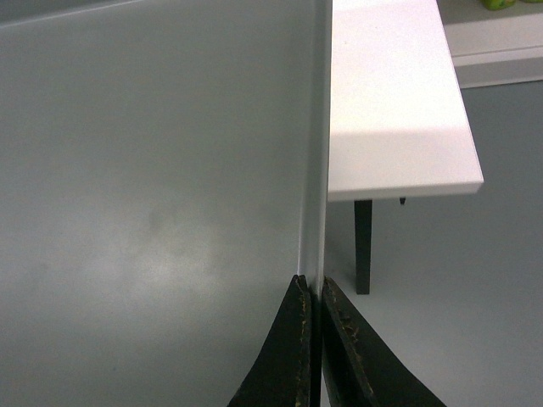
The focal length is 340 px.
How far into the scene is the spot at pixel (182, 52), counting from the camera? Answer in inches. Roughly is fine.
Maybe 6 inches.
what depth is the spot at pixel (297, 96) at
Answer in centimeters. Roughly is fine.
It's 13 centimeters away.
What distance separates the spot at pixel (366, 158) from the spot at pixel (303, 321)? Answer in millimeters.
Best guess: 266 millimeters.
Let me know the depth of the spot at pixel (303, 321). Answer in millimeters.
Its depth is about 77 millimeters.
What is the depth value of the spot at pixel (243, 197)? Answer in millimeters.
The depth is 120 millimeters.
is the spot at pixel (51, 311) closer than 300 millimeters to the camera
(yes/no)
Yes.
